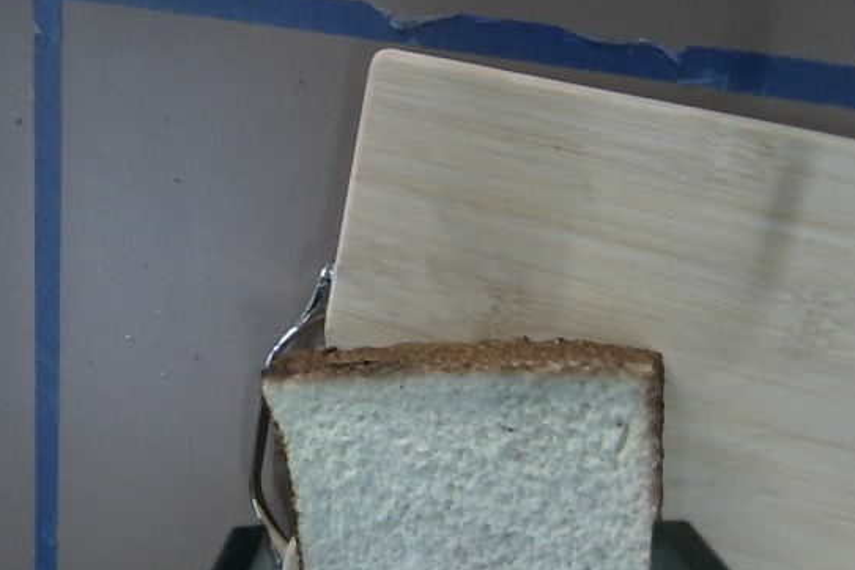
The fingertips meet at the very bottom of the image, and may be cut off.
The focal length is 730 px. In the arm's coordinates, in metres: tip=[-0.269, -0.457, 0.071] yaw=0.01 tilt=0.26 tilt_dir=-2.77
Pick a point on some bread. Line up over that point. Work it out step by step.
Bread: pixel (479, 481)
Where the gripper would land: (481, 471)
Offset right in the picture ≈ 0.000 m
Offset up in the picture ≈ -0.003 m
Picture right, in the arm's axes = (cos(yaw), sin(yaw)) = (cos(0.01), sin(0.01)) = (1.000, 0.010)
Picture up, in the arm's axes = (-sin(yaw), cos(yaw)) = (-0.010, 1.000)
Move = offset right × picture right + offset up × picture up = 0.000 × (1.000, 0.010) + (-0.003) × (-0.010, 1.000) = (0.000, -0.003) m
Target = tip + move = (-0.269, -0.457) + (0.000, -0.003) = (-0.269, -0.460) m
Length of the move = √(0.000² + (-0.003)²) = 0.003 m
Lined up before moving (within 0.02 m)? 0.003 < 0.02, so yes
